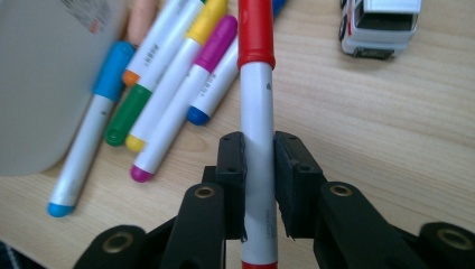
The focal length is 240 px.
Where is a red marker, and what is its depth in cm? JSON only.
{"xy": [257, 105], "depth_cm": 10.6}
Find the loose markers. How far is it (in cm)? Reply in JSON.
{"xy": [179, 84], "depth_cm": 17.4}
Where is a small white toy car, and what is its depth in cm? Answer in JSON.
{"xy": [380, 21], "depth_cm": 14.3}
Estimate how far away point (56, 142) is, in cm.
16.6
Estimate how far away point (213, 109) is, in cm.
16.9
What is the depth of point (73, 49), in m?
0.155
